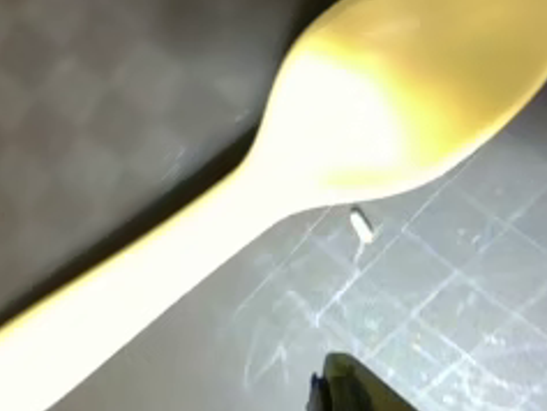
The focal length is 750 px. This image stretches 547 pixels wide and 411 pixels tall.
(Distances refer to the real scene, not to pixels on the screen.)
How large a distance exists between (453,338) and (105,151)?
78 mm

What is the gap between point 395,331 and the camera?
6.18 inches

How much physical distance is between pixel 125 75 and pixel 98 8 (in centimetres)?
1.5

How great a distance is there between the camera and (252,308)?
0.162 metres

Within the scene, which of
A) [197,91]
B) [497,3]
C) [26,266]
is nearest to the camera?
[497,3]

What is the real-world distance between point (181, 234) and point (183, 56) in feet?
0.118

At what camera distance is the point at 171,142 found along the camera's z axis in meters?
0.152

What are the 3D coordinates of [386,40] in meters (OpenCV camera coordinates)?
(0.018, -0.027, 0.128)

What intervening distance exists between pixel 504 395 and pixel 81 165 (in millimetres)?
95

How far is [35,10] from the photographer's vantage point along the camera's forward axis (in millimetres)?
148

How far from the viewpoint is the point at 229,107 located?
147 millimetres

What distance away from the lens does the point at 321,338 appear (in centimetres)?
16.1

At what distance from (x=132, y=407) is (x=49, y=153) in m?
0.064

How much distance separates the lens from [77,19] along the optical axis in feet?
0.481

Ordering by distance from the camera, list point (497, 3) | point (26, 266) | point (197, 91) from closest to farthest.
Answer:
point (497, 3) → point (197, 91) → point (26, 266)

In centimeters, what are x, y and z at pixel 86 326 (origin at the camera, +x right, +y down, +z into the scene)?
(-4.2, 2.7, 16.6)

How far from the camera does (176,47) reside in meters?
0.145

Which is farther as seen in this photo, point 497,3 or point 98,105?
point 98,105

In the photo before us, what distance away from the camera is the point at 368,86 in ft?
0.433

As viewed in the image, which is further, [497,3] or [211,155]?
[211,155]

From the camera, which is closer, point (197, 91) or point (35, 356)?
point (197, 91)

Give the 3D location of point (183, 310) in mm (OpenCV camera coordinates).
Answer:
(-20, 23, 166)

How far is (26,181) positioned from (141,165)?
0.029 metres
